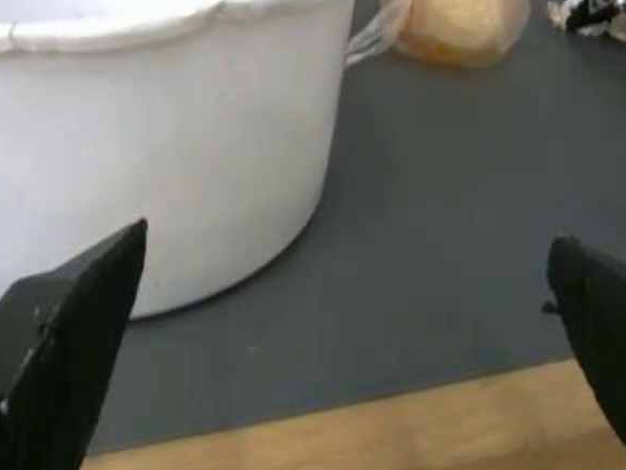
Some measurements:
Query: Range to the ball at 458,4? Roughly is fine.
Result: 14in from the camera.
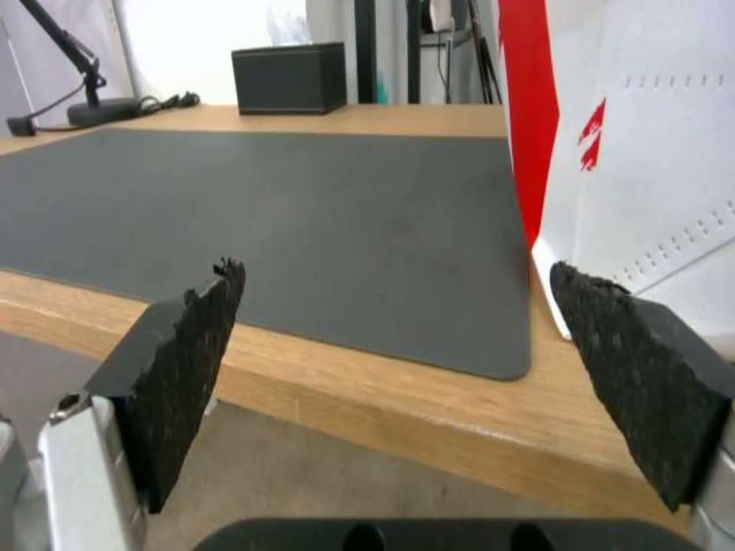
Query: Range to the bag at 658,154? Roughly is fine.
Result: 6in from the camera.
